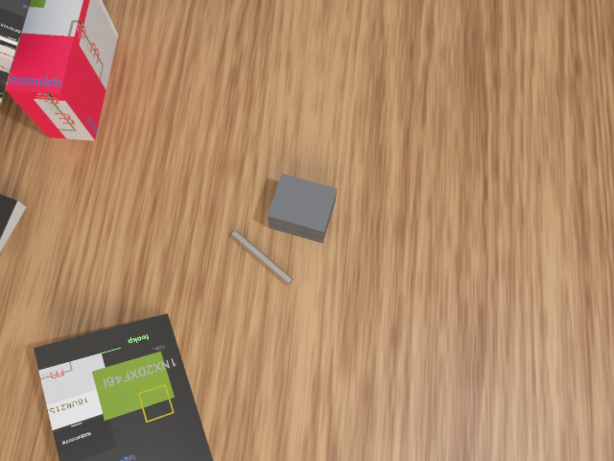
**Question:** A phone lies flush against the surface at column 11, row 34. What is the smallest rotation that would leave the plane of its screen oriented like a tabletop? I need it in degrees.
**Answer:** 33°

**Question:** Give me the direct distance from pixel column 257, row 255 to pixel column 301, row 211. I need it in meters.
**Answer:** 0.039 meters

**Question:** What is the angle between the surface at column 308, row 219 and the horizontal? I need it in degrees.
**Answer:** 0°

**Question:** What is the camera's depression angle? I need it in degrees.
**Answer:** 71°

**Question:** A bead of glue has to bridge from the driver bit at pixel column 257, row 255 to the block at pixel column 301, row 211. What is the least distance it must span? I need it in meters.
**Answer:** 0.015 meters

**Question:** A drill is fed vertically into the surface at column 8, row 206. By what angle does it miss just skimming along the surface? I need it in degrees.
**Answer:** 79°

